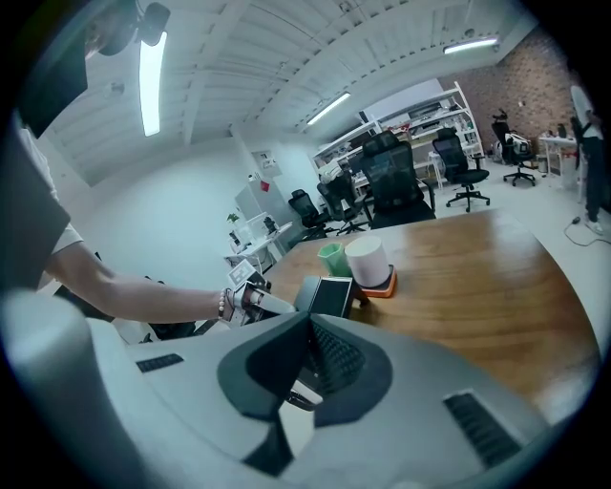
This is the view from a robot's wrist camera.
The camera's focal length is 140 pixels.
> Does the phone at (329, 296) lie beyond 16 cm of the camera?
Yes
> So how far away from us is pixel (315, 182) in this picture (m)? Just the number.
3.465
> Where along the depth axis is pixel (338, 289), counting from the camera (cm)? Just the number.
24.0
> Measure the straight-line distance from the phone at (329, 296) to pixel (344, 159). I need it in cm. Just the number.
354.7
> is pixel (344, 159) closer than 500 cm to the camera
Yes
